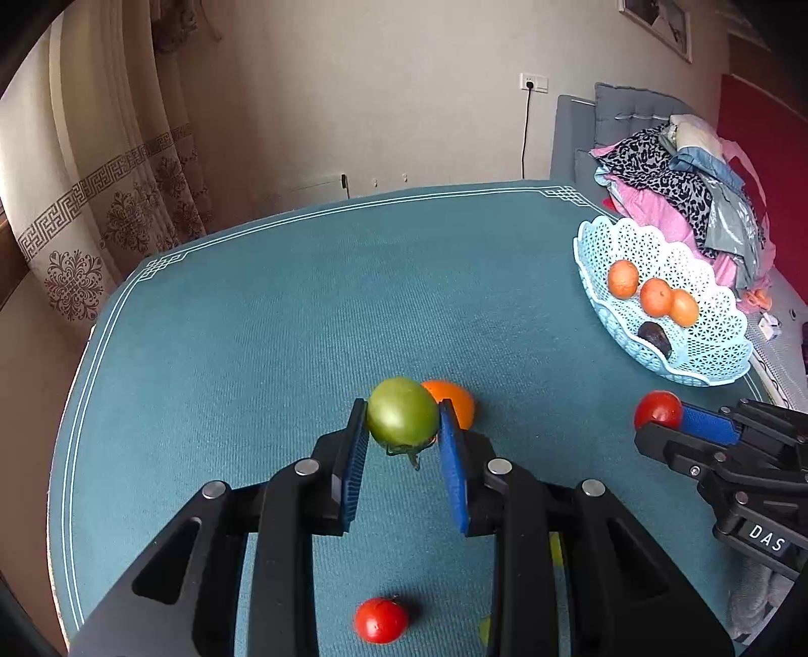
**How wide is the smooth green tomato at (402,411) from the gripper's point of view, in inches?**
1.1

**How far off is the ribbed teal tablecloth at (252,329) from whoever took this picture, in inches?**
9.9

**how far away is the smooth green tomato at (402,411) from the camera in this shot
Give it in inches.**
4.2

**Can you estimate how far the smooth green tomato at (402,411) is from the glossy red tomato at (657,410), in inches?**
5.0

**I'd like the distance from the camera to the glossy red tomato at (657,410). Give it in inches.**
4.3

